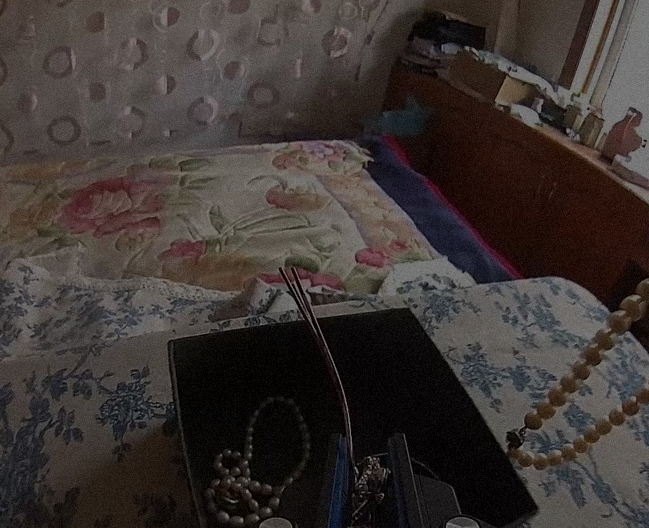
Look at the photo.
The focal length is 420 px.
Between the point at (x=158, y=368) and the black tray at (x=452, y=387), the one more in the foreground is the black tray at (x=452, y=387).
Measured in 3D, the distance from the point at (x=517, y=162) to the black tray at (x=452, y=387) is 1.48m.
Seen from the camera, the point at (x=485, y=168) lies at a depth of 1.58m.
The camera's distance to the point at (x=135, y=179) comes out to 1.04m.
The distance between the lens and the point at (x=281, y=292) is 0.65m.
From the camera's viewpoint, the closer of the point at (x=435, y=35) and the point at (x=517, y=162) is the point at (x=517, y=162).
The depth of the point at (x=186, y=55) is 1.64m.
